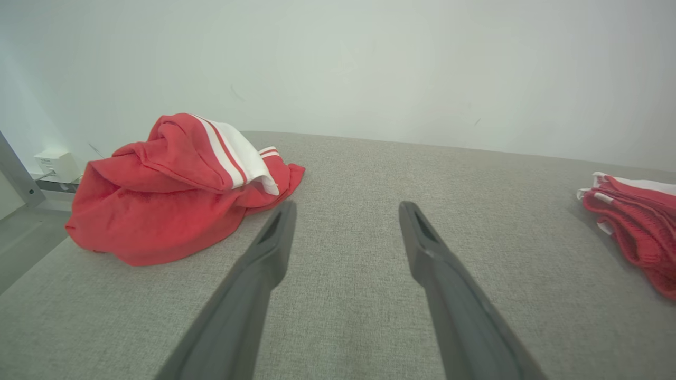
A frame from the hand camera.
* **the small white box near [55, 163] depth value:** 28.9 inches
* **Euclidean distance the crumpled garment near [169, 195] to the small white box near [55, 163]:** 35.2 inches
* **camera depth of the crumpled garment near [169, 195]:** 7.8 inches
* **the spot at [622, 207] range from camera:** 9.1 inches
